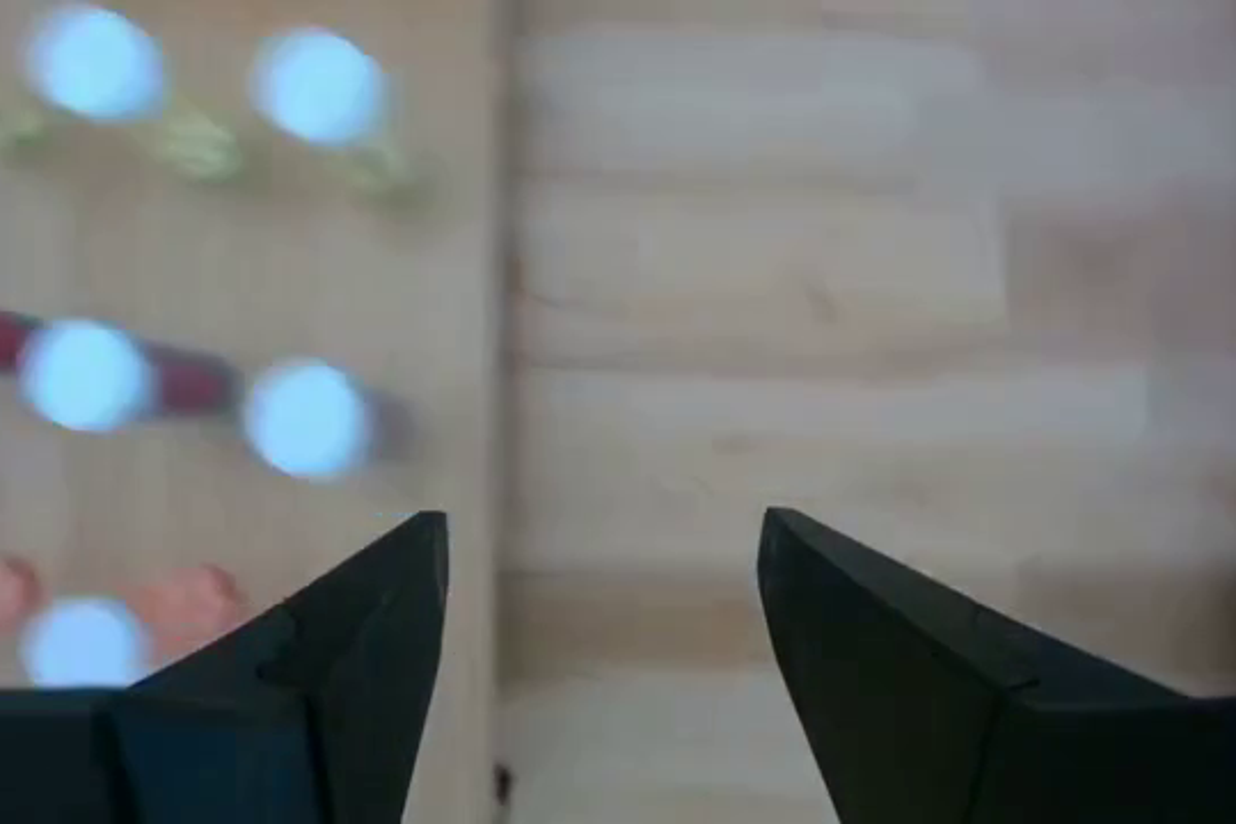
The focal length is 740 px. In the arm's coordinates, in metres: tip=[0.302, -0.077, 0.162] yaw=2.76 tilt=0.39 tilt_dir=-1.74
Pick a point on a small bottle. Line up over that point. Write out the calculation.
Small bottle: pixel (104, 381)
Spot straight below the gripper: (604, 475)
Offset right in the image ≈ -0.123 m
Offset up in the image ≈ 0.028 m
Image right, in the arm's axes = (cos(yaw), sin(yaw)) = (cos(2.76), sin(2.76)) = (-0.928, 0.372)
Image up, in the arm's axes = (-sin(yaw), cos(yaw)) = (-0.372, -0.928)
Move = offset right * image right + offset up * image up = -0.123 * (-0.928, 0.372) + 0.028 * (-0.372, -0.928) = (0.104, -0.072) m
Goal = tip + move = (0.302, -0.077) + (0.104, -0.072) = (0.406, -0.149) m
Distance to move = sqrt(0.104^2 + (-0.072)^2) = 0.126 m
Lined up already (within 0.02 m)? 0.126 >= 0.02, so no
